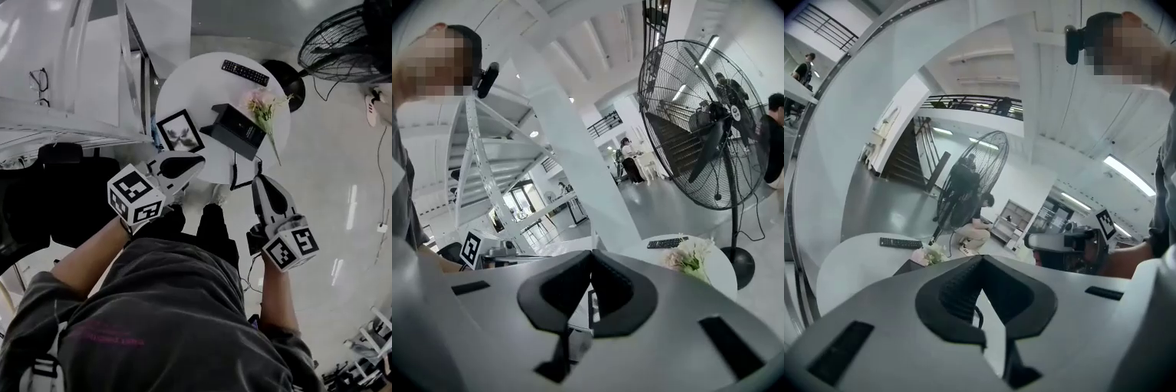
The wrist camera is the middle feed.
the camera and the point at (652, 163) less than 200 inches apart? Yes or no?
Yes.

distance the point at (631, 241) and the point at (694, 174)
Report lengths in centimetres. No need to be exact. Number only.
60

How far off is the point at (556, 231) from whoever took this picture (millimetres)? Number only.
3066

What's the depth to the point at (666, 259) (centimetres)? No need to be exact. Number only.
28

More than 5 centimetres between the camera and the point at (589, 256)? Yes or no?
Yes.

